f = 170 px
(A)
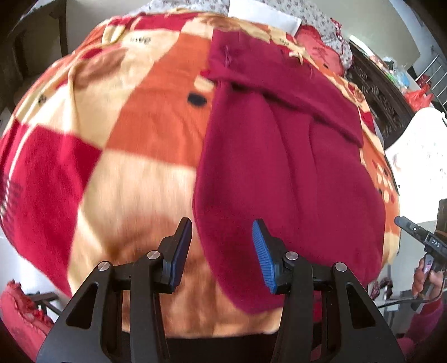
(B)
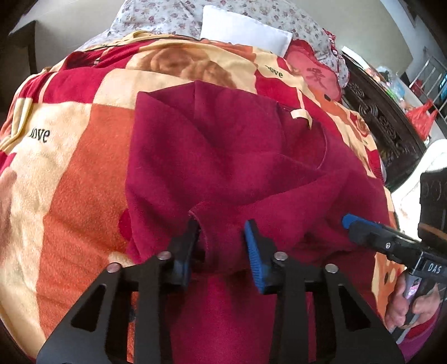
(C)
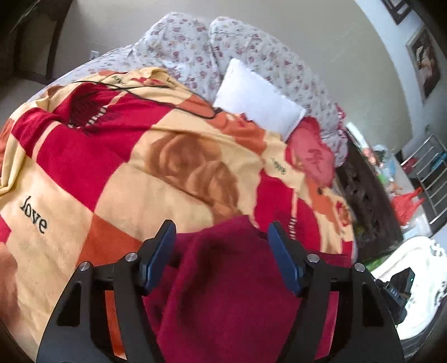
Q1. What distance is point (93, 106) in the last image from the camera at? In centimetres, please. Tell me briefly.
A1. Around 24 cm.

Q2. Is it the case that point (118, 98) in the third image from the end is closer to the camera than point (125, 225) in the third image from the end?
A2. No

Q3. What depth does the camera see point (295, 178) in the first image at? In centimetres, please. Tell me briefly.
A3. It's 21 cm away.

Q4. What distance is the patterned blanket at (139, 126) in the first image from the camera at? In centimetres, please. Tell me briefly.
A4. Its depth is about 18 cm.

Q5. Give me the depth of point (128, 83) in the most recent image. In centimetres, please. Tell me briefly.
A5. 33 cm, roughly.

